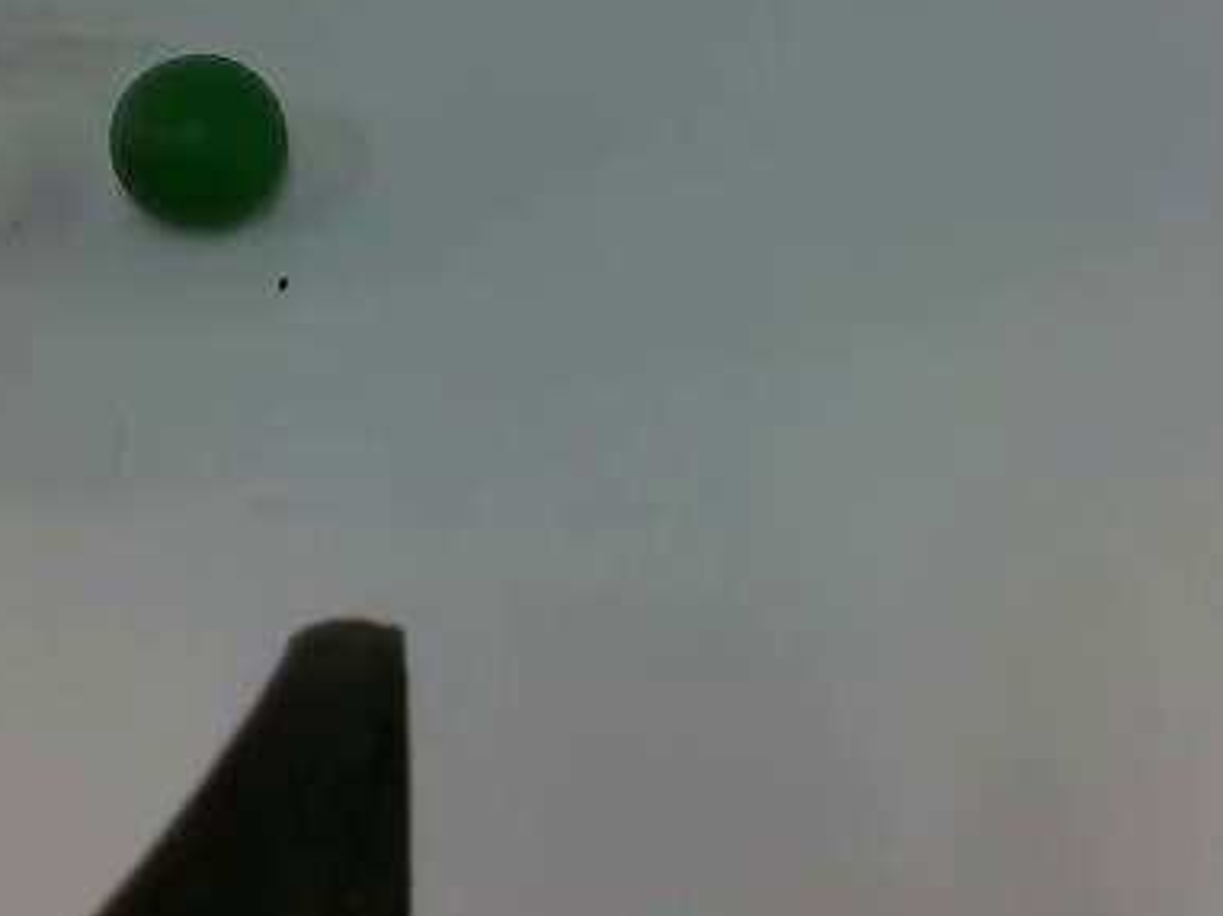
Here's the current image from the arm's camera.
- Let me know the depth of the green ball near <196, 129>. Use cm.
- 47.4 cm
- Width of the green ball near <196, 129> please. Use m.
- 0.043 m
